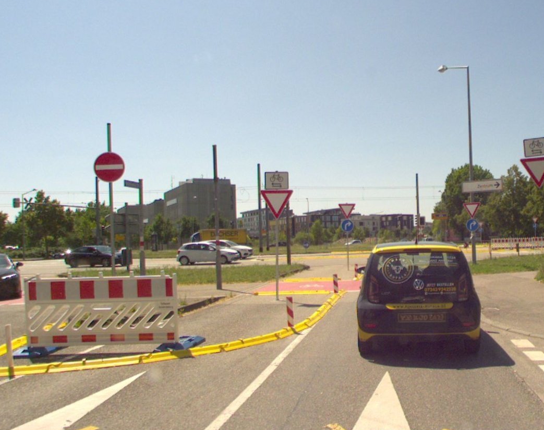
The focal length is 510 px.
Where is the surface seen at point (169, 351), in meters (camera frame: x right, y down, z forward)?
(-1.33, 1.89, 7.48)

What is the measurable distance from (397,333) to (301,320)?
3.31 m

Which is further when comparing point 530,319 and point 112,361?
point 530,319

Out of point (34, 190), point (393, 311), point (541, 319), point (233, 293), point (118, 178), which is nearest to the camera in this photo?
point (393, 311)

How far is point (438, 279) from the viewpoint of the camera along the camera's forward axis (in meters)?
5.93

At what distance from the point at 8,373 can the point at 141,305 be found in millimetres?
4531

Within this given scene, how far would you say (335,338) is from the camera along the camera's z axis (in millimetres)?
7761

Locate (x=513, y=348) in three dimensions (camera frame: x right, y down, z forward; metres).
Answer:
(3.27, 1.78, 6.24)

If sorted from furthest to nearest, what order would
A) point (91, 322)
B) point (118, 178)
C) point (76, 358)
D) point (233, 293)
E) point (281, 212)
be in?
point (233, 293) → point (281, 212) → point (118, 178) → point (91, 322) → point (76, 358)

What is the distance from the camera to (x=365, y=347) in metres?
6.07

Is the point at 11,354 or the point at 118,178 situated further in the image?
the point at 118,178

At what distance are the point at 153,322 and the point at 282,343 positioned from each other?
3.15m

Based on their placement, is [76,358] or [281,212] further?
[281,212]

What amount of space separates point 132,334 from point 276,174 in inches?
260

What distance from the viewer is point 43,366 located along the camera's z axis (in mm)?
7274

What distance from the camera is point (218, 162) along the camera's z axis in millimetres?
17506

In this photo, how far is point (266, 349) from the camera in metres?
7.18

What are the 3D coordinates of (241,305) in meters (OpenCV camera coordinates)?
(-0.60, 2.13, 12.51)

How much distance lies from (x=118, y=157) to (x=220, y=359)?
5955 millimetres

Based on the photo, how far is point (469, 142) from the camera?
2337 centimetres

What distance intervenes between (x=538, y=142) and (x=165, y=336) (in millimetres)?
9649

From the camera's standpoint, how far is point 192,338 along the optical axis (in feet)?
25.7

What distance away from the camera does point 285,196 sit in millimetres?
13616
